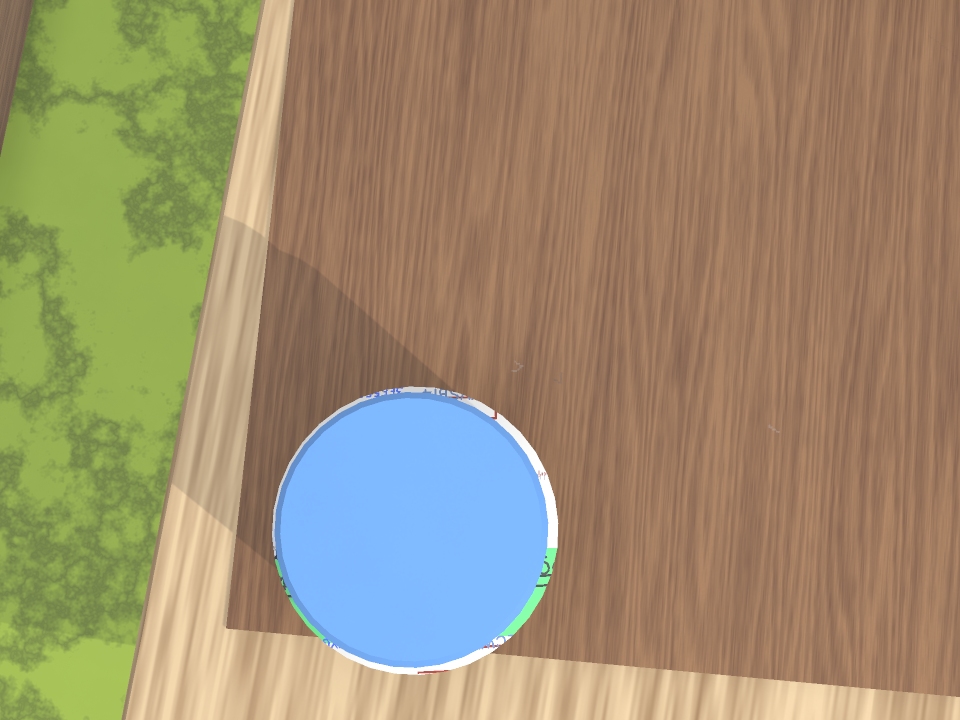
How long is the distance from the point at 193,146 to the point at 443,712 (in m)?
0.76

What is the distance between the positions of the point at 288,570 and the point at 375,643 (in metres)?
0.03

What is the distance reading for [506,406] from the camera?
54.5 centimetres

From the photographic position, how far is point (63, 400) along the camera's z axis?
1.18m

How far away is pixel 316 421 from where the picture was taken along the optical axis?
54.6 centimetres

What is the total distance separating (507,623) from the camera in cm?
44.2

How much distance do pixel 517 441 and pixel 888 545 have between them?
0.16m

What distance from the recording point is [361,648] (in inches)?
17.35

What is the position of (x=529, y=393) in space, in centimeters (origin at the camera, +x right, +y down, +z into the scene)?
(1.8, 1.2, 54.6)

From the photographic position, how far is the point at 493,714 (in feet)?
1.75

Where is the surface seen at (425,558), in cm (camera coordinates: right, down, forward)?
(-1.6, 5.8, 44.4)

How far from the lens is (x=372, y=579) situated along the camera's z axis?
44.3 centimetres

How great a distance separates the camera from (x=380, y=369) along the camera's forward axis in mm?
548

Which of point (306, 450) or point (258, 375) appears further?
point (258, 375)

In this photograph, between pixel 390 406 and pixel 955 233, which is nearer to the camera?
pixel 390 406

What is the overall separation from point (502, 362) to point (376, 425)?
0.353 ft

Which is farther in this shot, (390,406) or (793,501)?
(793,501)
